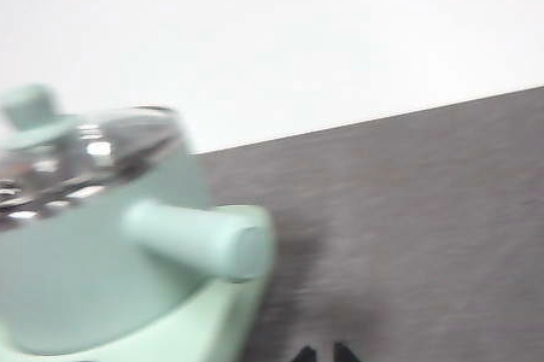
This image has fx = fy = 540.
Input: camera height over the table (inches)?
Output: 8.8
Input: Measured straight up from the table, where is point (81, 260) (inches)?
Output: 4.2
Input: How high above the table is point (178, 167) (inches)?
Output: 5.1
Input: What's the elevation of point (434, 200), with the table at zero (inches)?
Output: 0.0
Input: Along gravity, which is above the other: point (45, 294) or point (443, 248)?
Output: point (45, 294)
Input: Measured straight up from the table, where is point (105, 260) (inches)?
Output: 4.0
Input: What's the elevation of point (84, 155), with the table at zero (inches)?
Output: 5.7
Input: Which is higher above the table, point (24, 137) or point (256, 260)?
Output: point (24, 137)
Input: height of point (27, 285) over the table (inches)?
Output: 4.0
